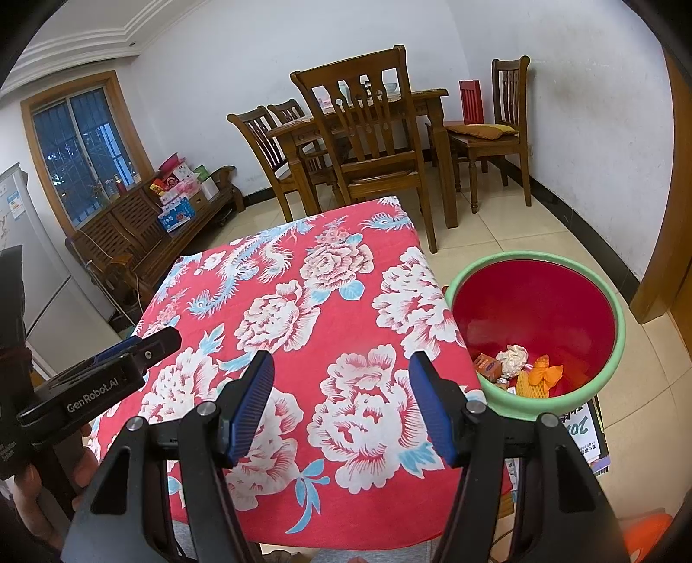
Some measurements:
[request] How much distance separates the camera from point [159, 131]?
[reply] 2044 millimetres
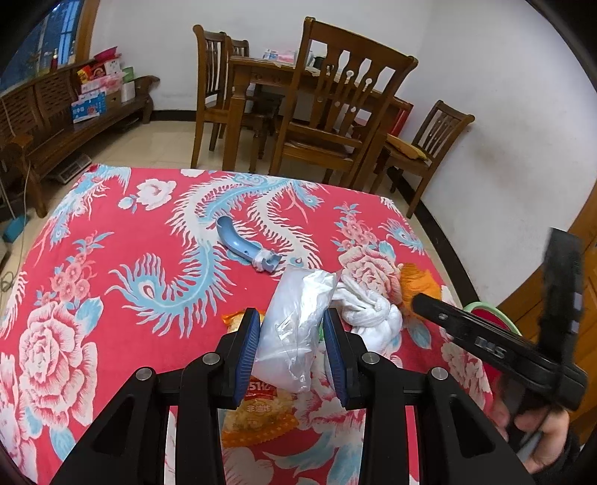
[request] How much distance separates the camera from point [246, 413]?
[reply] 117 millimetres
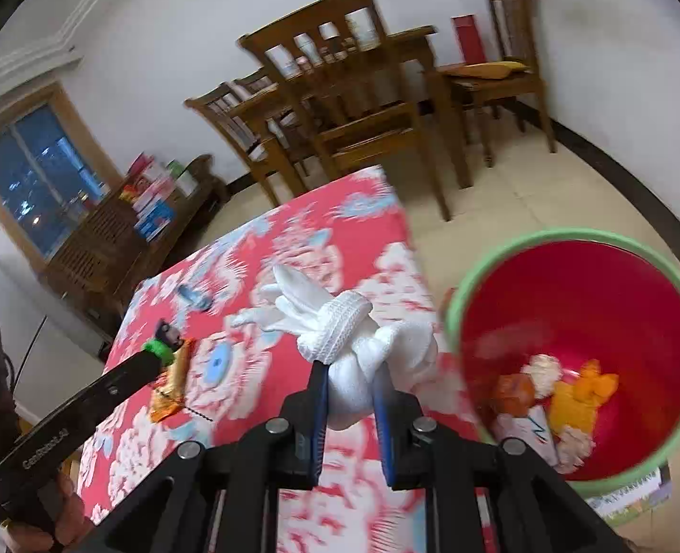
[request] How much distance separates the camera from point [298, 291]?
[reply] 126 millimetres
